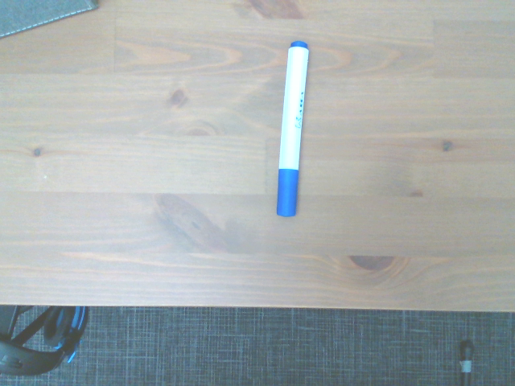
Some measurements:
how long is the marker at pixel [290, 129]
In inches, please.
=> 5.1 inches.
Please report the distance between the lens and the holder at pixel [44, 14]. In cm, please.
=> 37.0 centimeters.
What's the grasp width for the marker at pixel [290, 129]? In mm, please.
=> 15 millimeters.
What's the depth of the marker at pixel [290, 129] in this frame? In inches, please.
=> 14.1 inches.
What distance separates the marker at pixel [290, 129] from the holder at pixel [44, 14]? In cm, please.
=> 20.4 centimeters.
